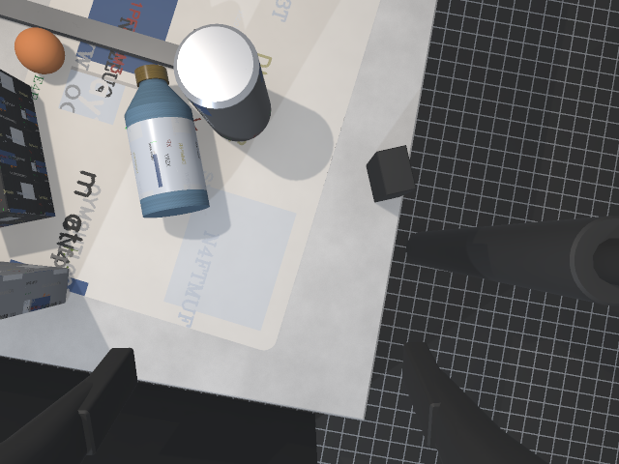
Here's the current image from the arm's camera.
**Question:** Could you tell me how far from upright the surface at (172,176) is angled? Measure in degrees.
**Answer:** Approx. 71°.

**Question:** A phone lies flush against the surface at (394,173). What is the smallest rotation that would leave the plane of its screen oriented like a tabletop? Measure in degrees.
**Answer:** Approx. 0°.

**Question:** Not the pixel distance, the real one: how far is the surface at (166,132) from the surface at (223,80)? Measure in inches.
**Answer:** Approx. 3.6 inches.

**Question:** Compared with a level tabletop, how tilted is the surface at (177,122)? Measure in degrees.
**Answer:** Approx. 44°.

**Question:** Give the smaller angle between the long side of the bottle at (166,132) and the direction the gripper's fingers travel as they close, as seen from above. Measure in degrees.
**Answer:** Approx. 80°.

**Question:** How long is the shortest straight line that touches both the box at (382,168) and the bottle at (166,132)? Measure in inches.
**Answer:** Approx. 6.3 inches.

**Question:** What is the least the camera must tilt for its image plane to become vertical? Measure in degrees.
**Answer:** Approx. 89°.

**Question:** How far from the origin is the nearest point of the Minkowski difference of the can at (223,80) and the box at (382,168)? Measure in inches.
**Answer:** Approx. 4.3 inches.

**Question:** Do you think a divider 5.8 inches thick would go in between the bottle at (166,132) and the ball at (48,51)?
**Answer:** No.

